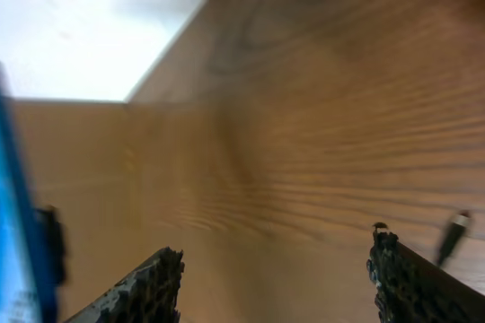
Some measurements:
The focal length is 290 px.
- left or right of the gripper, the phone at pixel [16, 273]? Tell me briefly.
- The lateral correction needed for the phone at pixel [16, 273] is to the left.
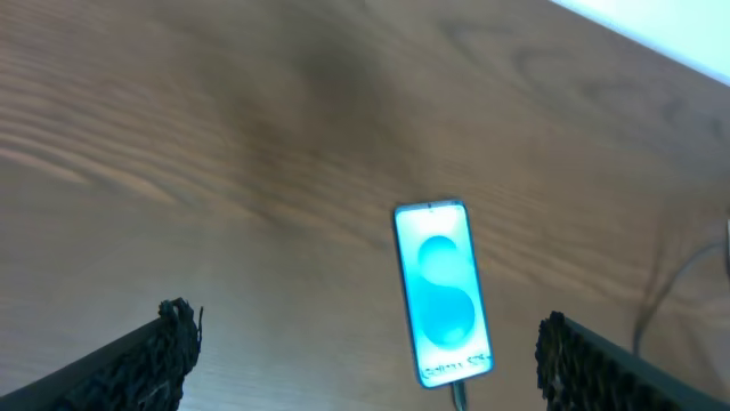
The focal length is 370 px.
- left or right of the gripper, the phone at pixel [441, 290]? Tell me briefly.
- The lateral correction needed for the phone at pixel [441, 290] is to the right.
